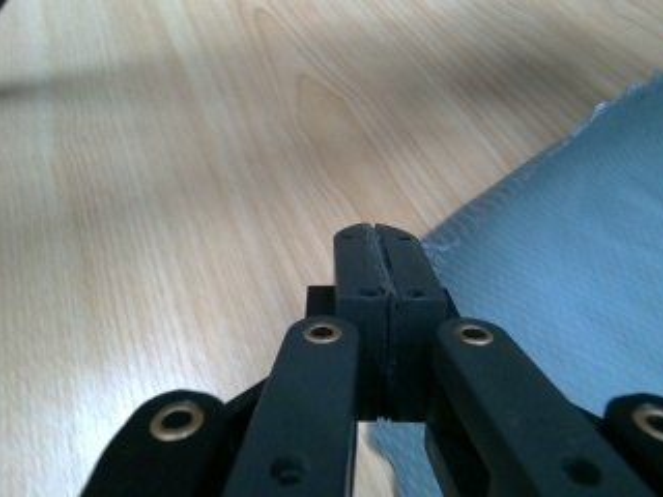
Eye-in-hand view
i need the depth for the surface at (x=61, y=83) 19.3 cm
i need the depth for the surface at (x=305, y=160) 17.2 cm
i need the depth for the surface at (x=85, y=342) 13.0 cm
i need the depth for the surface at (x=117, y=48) 20.7 cm
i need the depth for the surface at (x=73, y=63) 20.0 cm
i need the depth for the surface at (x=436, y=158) 17.5 cm
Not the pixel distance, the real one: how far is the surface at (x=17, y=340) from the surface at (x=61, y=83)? 11.9 cm
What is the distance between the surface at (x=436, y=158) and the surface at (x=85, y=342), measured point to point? 13.5 cm
